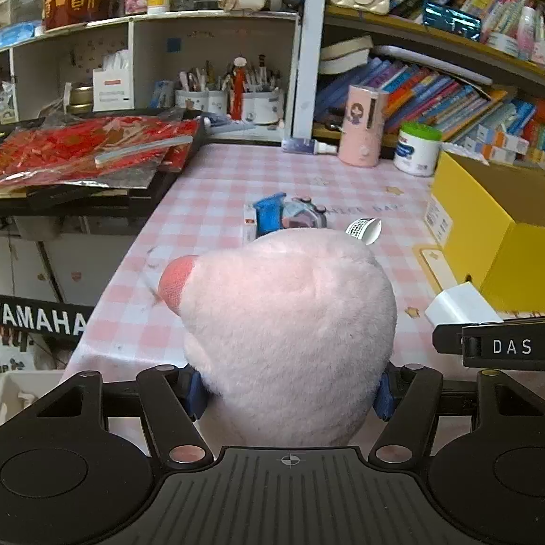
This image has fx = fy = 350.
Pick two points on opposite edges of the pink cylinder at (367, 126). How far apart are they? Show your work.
True size ≈ 8.5 cm
Opposite edges: (342, 123), (383, 129)
Apparent size = √((383 - 342)² + (129 - 123)²) = 41 px
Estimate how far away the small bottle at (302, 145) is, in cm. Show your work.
True size ≈ 12.1 cm
Opposite edges: (281, 144), (336, 148)
Apparent size = √((336 - 281)² + (148 - 144)²) = 55 px
Distance from the camera = focal length · true size / apparent size = 350 · 12.1 / 55 = 77.0 cm
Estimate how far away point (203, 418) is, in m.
0.111
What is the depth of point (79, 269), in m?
1.063
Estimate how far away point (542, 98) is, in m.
0.820
